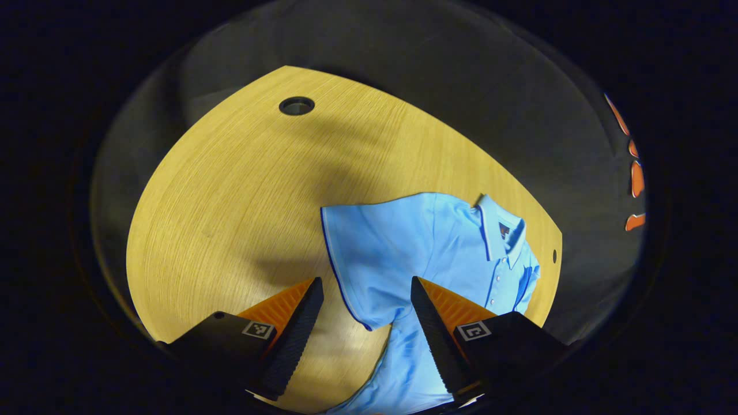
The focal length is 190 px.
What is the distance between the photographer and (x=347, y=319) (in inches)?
6.47

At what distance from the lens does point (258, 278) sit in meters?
0.150

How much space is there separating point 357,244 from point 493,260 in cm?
23.7

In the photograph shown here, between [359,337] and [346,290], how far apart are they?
69mm

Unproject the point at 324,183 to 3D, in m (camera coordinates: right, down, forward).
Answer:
(-0.051, -0.037, 0.208)

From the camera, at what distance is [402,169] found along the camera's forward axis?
252mm

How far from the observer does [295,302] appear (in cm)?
10.4

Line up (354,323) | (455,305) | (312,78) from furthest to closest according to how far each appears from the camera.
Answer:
(312,78)
(354,323)
(455,305)

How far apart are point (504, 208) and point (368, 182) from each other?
12.16 inches

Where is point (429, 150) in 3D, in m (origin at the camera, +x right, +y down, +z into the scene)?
(0.103, -0.118, 0.288)

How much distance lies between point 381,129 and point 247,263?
0.278 meters

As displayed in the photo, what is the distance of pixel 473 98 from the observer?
234 millimetres

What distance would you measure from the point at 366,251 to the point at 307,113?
239mm

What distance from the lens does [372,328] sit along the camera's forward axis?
0.545 feet

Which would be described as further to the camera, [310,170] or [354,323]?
[310,170]

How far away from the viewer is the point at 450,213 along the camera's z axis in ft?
0.835

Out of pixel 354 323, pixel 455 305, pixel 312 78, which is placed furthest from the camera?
pixel 312 78

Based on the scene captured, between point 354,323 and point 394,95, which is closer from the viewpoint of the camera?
point 354,323

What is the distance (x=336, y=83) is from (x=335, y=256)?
13.83 inches

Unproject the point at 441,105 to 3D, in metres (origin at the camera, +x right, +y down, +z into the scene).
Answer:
(0.147, -0.241, 0.292)

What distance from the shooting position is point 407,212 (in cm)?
23.1

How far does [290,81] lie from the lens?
0.810 ft

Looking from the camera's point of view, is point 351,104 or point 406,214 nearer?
point 406,214
